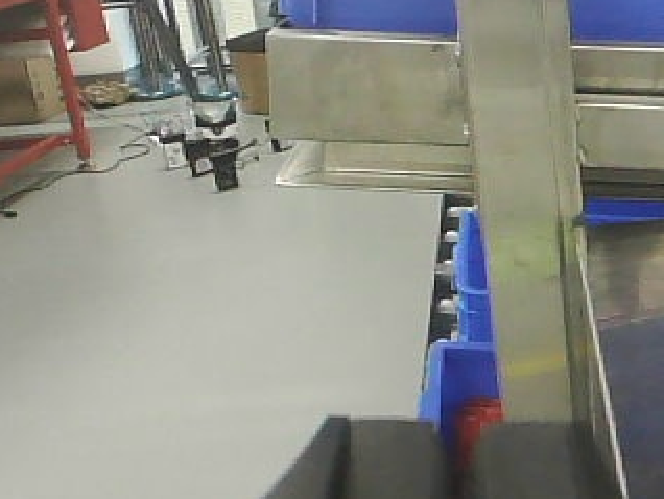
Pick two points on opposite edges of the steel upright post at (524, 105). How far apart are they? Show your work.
Actual span ≈ 6.2 cm
Opposite edges: (469, 111), (575, 101)
Span in pixels = √((575 - 469)² + (111 - 101)²) = 106 px
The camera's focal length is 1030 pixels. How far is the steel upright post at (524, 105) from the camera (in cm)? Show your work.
Depth = focal length · actual span / span in pixels = 1030 · 6.2 / 106 = 60.2 cm
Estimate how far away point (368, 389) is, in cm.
187.5
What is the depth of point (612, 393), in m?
0.433
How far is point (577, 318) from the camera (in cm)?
57.9
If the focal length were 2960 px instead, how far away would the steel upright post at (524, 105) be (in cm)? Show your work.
Depth = focal length · actual span / span in pixels = 2960 · 6.2 / 106 = 173.1 cm
